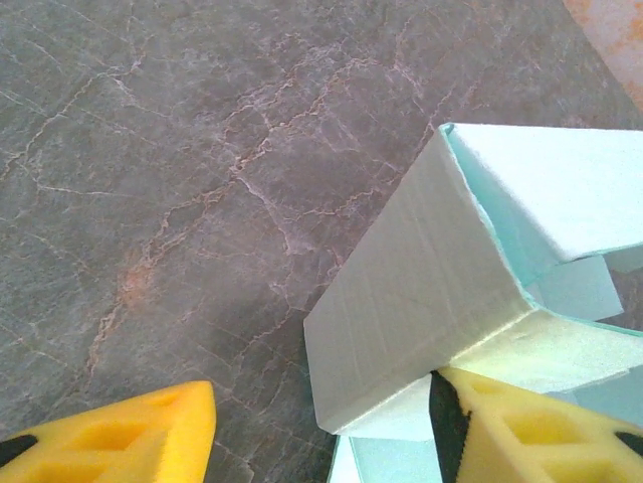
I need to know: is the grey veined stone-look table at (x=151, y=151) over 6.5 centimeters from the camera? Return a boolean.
true
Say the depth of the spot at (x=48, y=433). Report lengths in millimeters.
67
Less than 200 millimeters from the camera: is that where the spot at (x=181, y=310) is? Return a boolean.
true
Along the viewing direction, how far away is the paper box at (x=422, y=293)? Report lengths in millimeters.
90
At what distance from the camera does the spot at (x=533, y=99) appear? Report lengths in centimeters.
33
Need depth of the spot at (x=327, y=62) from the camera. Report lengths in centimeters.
22
